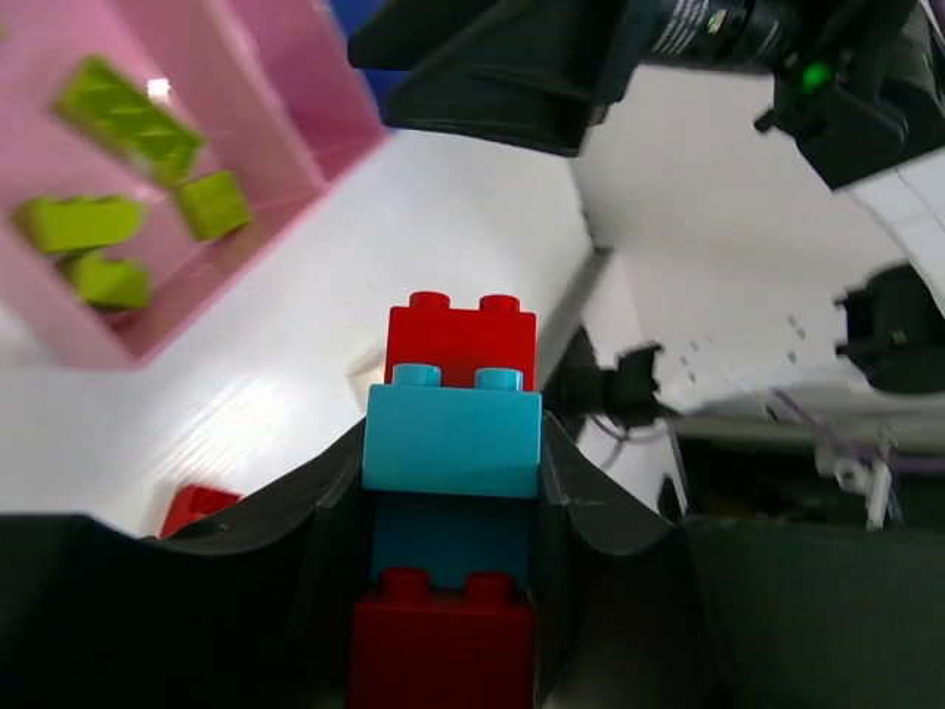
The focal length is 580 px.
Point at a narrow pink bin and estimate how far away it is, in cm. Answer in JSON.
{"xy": [257, 73], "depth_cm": 30.1}
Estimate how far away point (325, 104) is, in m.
0.383
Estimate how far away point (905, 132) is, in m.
0.268
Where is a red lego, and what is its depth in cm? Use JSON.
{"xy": [440, 336], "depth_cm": 12.4}
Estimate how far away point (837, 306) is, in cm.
48.7
